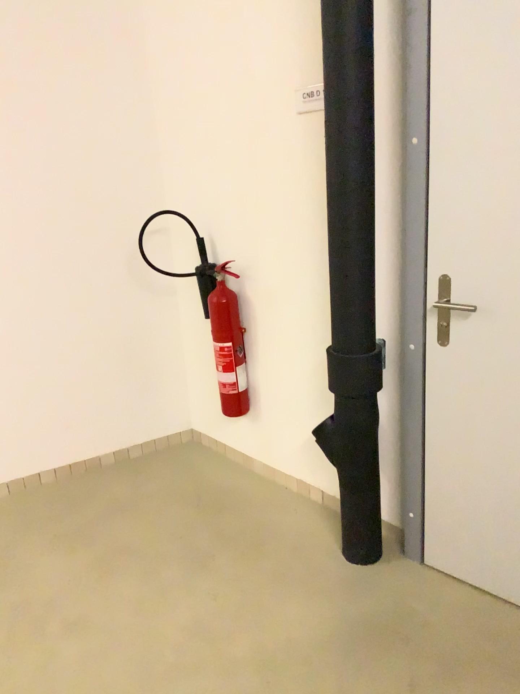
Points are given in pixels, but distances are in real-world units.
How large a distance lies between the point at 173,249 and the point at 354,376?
1.37 metres

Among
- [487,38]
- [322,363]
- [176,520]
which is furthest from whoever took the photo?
[176,520]

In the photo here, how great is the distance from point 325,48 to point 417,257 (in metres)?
0.68

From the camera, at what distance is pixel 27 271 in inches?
104

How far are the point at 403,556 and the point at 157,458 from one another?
1432mm

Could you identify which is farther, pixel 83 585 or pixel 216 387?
pixel 216 387

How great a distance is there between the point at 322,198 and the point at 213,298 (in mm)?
709

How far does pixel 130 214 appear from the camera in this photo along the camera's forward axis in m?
2.83

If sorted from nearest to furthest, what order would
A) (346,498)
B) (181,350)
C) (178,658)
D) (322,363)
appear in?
1. (178,658)
2. (346,498)
3. (322,363)
4. (181,350)

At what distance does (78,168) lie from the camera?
2654 millimetres

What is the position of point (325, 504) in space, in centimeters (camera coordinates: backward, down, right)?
(-251, 72, 29)

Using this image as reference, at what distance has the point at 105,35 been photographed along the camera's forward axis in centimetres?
258

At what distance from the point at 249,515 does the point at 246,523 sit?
60 millimetres

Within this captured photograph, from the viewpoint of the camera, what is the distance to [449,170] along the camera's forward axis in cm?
166

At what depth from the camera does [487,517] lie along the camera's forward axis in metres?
1.88

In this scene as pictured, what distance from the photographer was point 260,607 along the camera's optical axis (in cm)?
198

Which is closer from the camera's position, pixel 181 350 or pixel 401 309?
pixel 401 309

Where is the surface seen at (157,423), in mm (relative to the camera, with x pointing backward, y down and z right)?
(-3143, 456, -556)

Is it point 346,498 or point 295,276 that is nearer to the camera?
point 346,498

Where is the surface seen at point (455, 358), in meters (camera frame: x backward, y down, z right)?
(-1.82, 0.06, 0.62)

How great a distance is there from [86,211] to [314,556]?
183cm

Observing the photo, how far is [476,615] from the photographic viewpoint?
1884mm

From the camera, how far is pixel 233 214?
2.52 metres
